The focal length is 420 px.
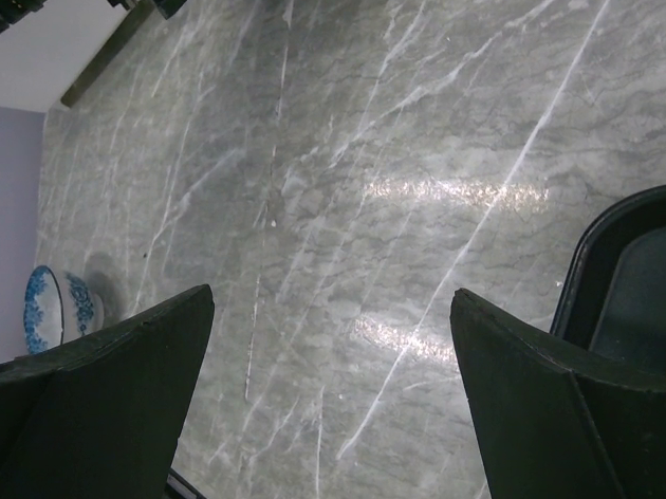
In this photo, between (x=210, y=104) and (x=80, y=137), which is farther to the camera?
(x=80, y=137)

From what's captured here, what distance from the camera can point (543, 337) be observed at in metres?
0.095

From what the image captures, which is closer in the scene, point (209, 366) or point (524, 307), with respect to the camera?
point (524, 307)

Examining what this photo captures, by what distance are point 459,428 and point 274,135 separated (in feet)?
0.791

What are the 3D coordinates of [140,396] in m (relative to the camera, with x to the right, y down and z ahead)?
(-0.046, 0.035, 0.100)

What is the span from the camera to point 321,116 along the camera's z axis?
0.295m

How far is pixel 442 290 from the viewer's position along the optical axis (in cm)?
23.9

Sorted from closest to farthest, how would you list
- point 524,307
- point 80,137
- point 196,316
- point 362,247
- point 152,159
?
point 196,316 → point 524,307 → point 362,247 → point 152,159 → point 80,137

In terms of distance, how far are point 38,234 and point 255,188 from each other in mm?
487

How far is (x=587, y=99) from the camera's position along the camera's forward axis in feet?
0.638

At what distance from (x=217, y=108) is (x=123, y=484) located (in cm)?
33.3

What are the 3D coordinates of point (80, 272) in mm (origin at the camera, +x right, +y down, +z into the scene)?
(-327, 29, 543)

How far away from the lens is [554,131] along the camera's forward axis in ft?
0.666

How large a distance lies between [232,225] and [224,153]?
6.4cm

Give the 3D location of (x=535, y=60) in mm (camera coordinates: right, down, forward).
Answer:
(104, -97, 209)

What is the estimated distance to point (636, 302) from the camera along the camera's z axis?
18.0 cm

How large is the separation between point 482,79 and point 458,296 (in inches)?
5.67

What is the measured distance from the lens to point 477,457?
0.226 meters

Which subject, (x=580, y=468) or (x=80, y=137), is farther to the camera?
(x=80, y=137)

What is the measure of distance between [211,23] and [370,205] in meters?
0.245

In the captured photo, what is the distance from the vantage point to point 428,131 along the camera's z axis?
24.5 cm

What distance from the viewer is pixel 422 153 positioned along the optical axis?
247mm

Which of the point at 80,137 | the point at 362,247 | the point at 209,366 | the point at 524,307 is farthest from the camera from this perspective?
the point at 80,137
